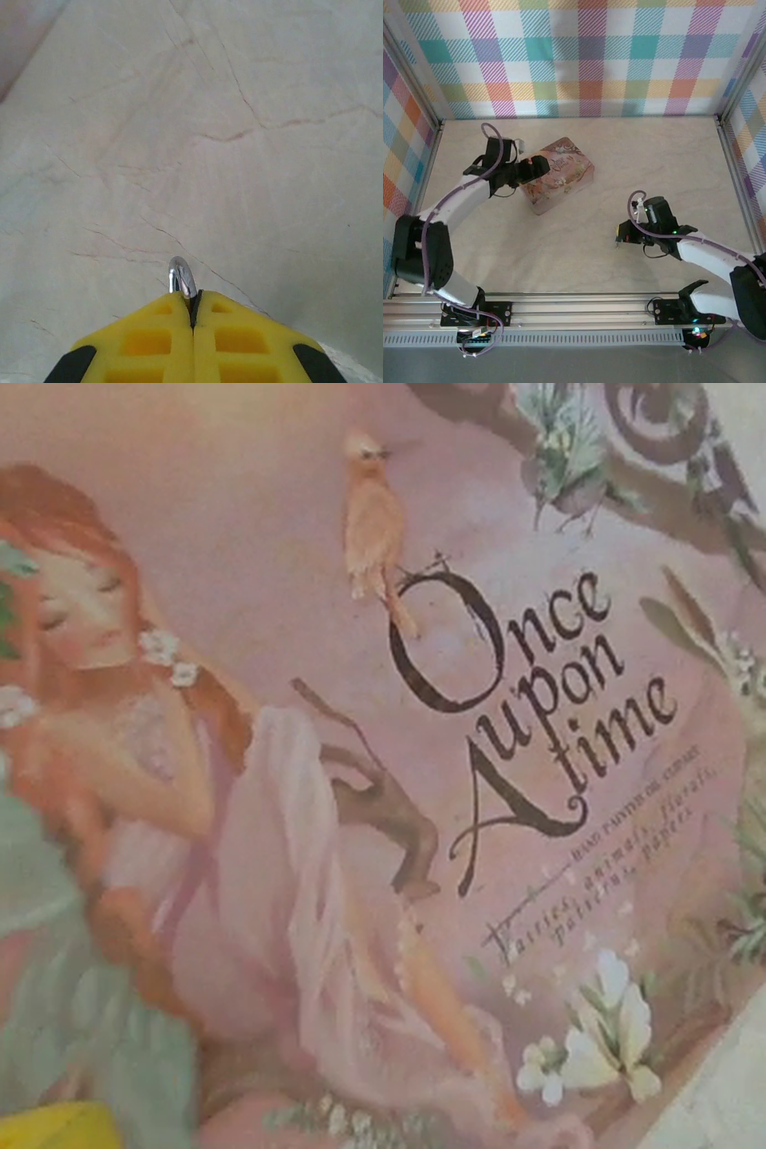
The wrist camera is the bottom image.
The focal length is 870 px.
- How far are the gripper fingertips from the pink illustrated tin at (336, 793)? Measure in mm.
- 73 millimeters
